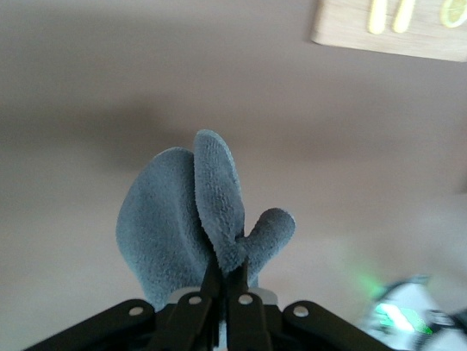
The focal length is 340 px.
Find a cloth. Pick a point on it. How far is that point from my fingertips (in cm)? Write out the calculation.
Where the fingertips would meet: at (228, 274), depth ≈ 16.4 cm
Cloth: at (177, 216), depth ≈ 15.0 cm
Forward = object depth − fingertip depth = 15.0 − 16.4 = -1.4 cm
Right of the fingertips ≈ -2.2 cm
Down from the fingertips ≈ -3.1 cm
Straight-line distance = √(forward² + right² + down²) = √((-1.4)² + (-2.2)² + (-3.1)²) = 4.1 cm
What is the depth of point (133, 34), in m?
0.39
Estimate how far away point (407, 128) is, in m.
0.65
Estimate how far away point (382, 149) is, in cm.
64.4
